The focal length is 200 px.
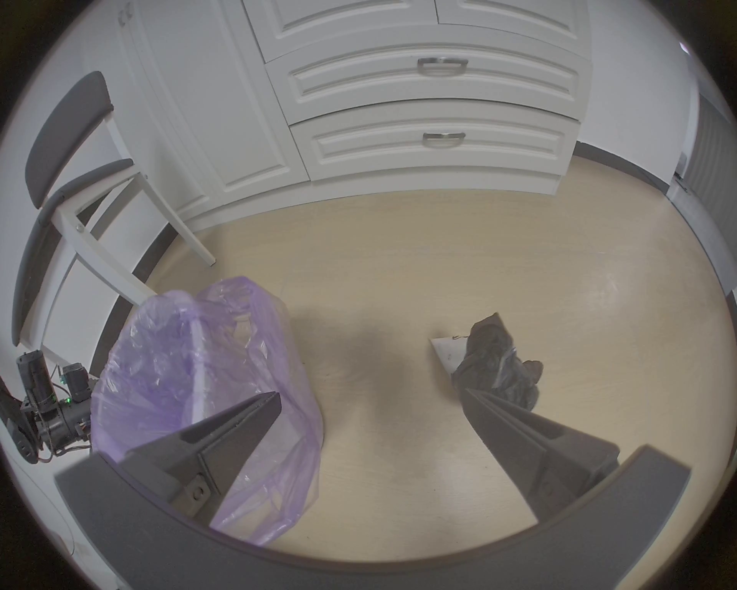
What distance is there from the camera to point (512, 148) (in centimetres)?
38.2

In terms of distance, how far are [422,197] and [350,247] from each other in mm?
277

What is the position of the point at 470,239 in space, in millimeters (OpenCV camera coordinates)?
(235, -129, 420)

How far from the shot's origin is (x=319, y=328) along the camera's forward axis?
37.0 cm

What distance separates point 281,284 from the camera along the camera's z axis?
453mm

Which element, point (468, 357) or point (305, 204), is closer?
point (468, 357)

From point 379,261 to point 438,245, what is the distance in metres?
0.138

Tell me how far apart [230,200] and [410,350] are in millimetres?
814

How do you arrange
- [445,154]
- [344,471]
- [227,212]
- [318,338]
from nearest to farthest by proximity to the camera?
[344,471] → [318,338] → [445,154] → [227,212]

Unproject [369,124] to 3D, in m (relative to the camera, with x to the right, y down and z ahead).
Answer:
(0.004, -0.429, 0.406)

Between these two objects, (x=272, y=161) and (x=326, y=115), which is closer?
(x=326, y=115)

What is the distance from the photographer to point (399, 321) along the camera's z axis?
13.58 inches

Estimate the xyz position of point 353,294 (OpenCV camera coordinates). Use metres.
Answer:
(-0.030, -0.002, 0.397)

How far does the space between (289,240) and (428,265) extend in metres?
0.397

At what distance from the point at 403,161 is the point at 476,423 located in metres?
0.596

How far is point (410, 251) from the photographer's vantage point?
1.416ft

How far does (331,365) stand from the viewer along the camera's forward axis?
32.6 centimetres

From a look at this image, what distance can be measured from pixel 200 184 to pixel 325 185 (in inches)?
20.15

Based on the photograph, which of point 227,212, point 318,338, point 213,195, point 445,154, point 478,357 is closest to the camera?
point 478,357

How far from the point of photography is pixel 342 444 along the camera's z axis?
0.833 feet

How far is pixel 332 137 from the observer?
1.454ft

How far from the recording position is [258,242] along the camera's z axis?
580 millimetres

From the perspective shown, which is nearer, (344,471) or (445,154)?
(344,471)
